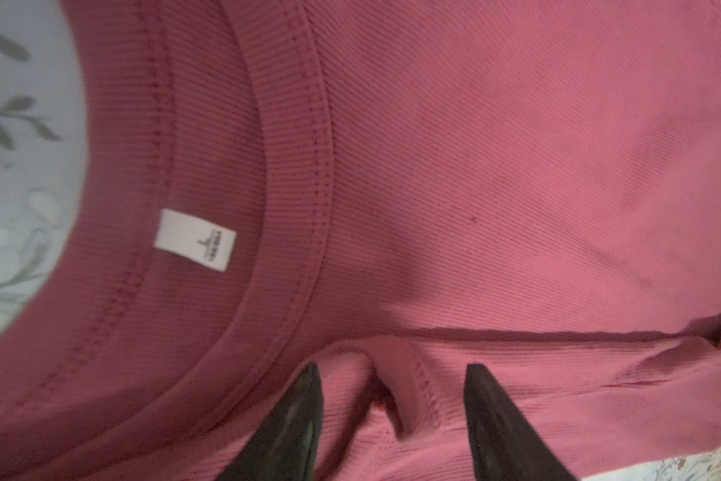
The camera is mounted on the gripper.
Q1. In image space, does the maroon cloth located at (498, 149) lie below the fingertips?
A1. no

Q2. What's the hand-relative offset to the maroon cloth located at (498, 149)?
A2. 1 inch right, then 2 inches up, then 2 inches forward

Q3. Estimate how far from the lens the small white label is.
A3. 3 inches

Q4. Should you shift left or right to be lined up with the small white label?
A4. left

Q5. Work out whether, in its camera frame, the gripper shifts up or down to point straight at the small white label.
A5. up

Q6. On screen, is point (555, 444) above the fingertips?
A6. no

